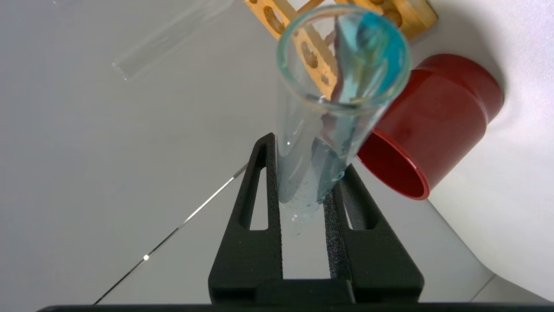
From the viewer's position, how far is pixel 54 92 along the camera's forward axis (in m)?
0.364

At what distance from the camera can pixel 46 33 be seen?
359mm

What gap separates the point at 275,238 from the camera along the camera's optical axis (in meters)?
0.080

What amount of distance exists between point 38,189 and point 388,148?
436 mm

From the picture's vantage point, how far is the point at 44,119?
364mm

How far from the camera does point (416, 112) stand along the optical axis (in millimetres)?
189

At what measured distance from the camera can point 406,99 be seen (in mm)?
195

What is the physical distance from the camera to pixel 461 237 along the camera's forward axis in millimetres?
451

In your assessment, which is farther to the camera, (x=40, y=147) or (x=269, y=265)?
(x=40, y=147)

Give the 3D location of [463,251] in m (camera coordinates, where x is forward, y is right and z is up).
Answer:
(0.466, 0.319, -0.165)

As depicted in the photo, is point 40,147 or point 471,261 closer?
point 40,147

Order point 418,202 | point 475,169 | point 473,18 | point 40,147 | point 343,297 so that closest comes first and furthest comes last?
1. point 343,297
2. point 473,18
3. point 475,169
4. point 40,147
5. point 418,202

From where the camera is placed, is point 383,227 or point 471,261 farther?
point 471,261

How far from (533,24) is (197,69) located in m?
0.347

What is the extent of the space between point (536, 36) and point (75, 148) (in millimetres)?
472

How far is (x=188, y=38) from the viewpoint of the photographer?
386 millimetres

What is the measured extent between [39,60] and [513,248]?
2.140 ft

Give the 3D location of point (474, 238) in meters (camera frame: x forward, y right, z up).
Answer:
(0.417, 0.303, -0.128)

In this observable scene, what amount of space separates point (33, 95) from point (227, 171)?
270 mm

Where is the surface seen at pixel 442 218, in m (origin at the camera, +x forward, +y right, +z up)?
(0.458, 0.278, -0.107)

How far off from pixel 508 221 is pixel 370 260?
0.343 metres

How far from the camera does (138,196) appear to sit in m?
0.386

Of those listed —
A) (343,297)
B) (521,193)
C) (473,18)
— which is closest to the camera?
(343,297)
